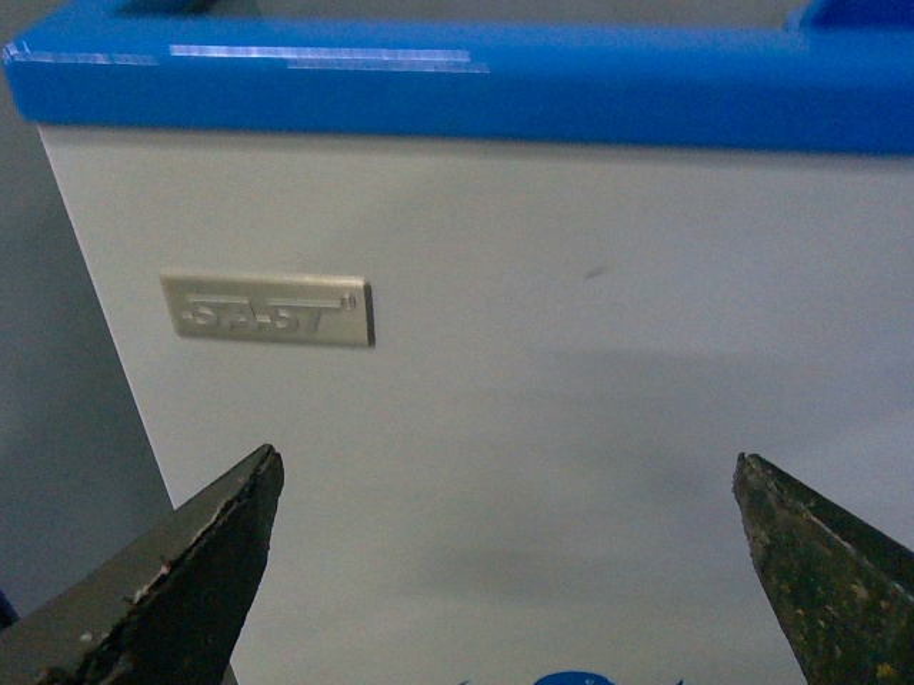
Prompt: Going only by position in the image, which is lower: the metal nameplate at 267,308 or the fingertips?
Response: the fingertips

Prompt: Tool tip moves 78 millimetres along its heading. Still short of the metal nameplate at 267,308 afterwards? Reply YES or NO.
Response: YES

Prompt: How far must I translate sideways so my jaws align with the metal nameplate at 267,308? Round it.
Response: 0.08 metres to the left

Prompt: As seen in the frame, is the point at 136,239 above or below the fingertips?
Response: above

